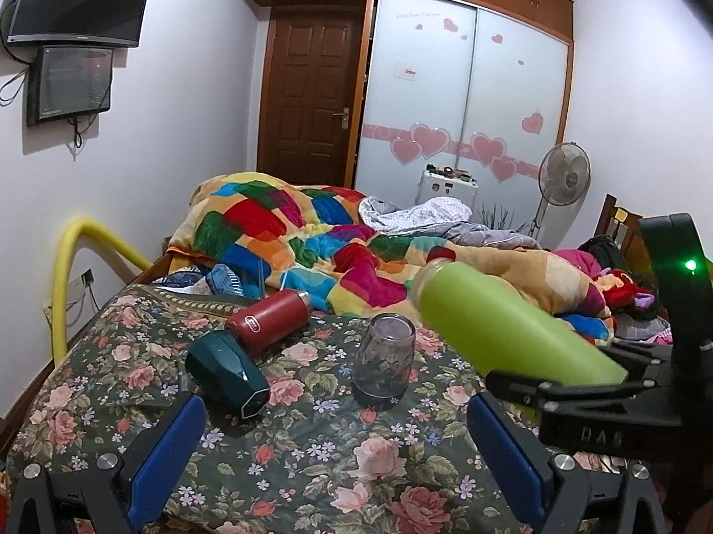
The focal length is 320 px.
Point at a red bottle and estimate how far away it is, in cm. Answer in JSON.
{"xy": [268, 321], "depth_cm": 40.0}
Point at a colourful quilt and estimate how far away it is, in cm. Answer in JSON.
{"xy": [314, 242], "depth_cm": 93.7}
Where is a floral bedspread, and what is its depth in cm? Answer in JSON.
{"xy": [335, 488], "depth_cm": 27.3}
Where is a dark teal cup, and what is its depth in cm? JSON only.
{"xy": [229, 375], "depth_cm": 30.9}
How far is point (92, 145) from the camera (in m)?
0.896
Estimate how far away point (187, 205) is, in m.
1.874
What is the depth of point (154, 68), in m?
1.080
